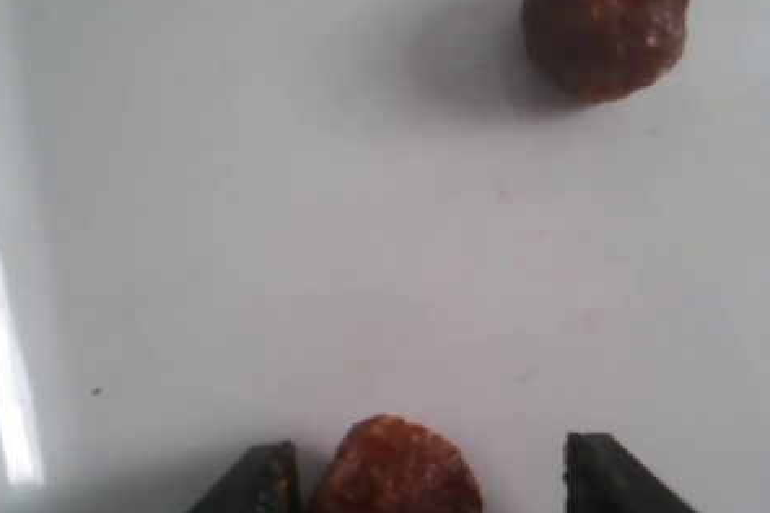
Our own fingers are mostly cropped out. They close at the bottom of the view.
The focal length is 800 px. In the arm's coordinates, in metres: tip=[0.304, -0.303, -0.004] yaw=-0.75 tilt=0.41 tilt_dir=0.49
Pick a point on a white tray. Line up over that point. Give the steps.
White tray: pixel (246, 186)
Where the gripper would land: (430, 497)
Error right in the picture ≈ -0.029 m
Error up in the picture ≈ 0.048 m
Picture right, in the arm's axes = (cos(yaw), sin(yaw)) = (cos(-0.75), sin(-0.75)) = (0.732, -0.682)
Picture up, in the arm's axes = (-sin(yaw), cos(yaw)) = (0.682, 0.732)
Move = error right × picture right + error up × picture up = -0.029 × (0.732, -0.682) + 0.048 × (0.682, 0.732) = (0.012, 0.055) m
New position = tip + move = (0.304, -0.303) + (0.012, 0.055) = (0.316, -0.248) m
Distance to move = √(0.012² + 0.055²) = 0.056 m
Lined up already (within 0.02 m)? 0.056 ≥ 0.02, so no
